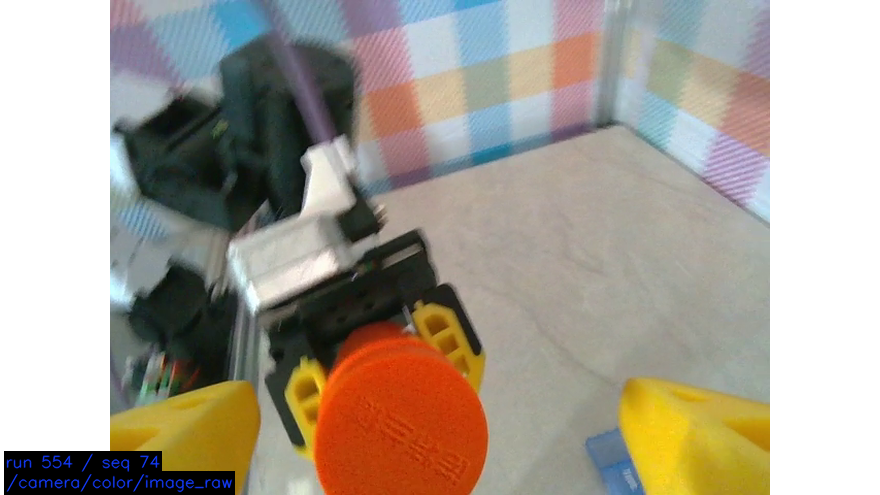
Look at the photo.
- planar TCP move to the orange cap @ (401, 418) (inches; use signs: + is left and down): (0, 1)
